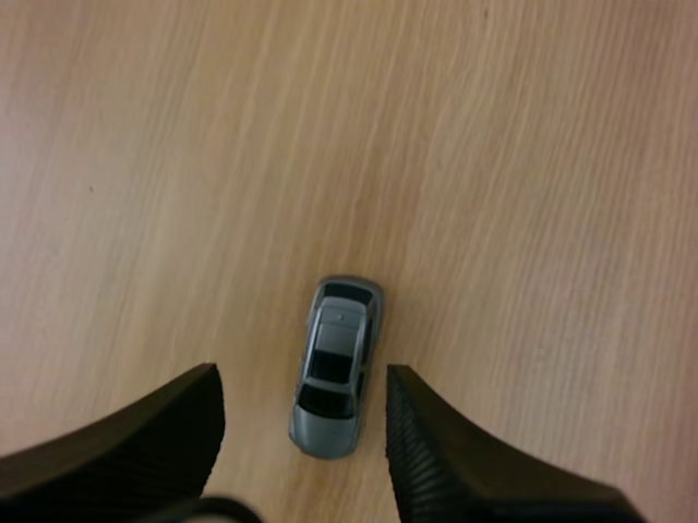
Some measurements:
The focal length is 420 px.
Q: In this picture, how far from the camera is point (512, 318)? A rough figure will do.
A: 0.16 meters
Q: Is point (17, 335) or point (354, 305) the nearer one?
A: Point (354, 305)
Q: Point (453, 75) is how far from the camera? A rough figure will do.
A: 0.17 meters
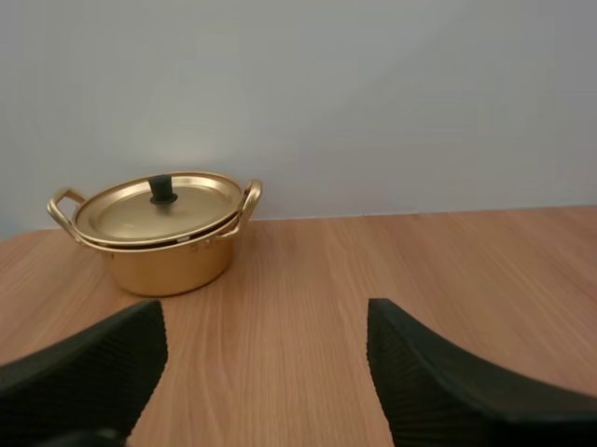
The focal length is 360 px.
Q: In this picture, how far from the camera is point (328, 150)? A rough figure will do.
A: 0.46 meters
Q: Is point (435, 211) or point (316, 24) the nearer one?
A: Point (316, 24)
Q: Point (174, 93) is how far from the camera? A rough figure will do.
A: 0.41 meters
